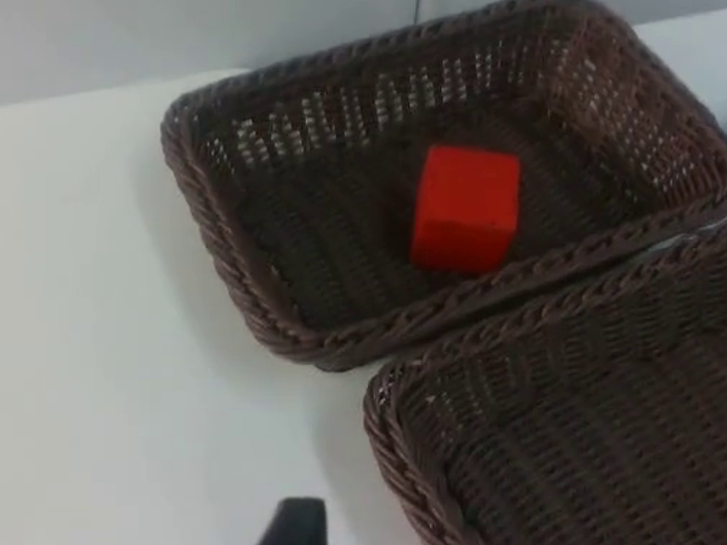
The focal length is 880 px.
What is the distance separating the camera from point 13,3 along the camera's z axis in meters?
0.53

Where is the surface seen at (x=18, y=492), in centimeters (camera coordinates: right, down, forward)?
(-17.1, 10.9, 43.5)

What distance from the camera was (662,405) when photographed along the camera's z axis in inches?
18.34

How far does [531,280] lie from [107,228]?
258mm

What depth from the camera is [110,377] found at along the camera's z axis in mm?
475

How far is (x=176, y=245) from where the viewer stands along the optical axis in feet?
1.74

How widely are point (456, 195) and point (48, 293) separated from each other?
23.8 centimetres

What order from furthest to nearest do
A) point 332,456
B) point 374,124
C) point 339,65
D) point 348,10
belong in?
point 348,10 > point 374,124 > point 339,65 > point 332,456

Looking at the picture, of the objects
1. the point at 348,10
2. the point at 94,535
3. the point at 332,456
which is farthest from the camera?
the point at 348,10

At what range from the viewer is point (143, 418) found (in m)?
0.46

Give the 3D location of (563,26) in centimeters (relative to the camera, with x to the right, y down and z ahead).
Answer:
(12.5, -15.4, 57.0)

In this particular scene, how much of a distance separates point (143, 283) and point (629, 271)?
0.27 meters

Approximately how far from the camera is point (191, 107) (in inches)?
19.54

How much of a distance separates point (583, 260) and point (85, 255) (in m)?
0.28

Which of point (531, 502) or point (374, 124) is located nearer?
point (531, 502)

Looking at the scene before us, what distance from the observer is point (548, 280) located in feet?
1.45

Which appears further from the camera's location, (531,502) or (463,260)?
(463,260)

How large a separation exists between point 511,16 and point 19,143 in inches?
12.59

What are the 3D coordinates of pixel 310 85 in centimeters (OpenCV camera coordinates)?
(-3.1, -10.9, 52.3)

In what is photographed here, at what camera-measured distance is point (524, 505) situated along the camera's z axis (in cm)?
42.7

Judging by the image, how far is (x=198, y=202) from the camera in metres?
0.46

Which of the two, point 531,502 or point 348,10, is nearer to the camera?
point 531,502

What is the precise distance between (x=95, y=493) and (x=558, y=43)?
0.39 meters
